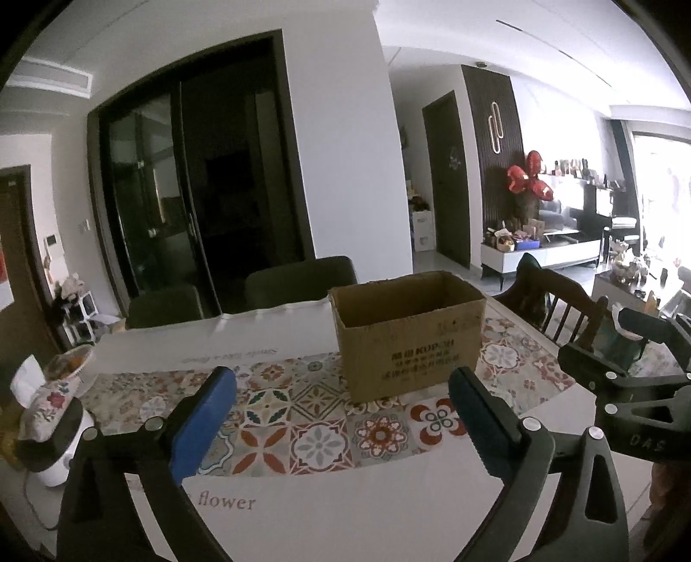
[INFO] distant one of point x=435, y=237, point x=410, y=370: Point x=435, y=237
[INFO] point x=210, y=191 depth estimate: 1.48 m
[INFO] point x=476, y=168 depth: 2.22 m
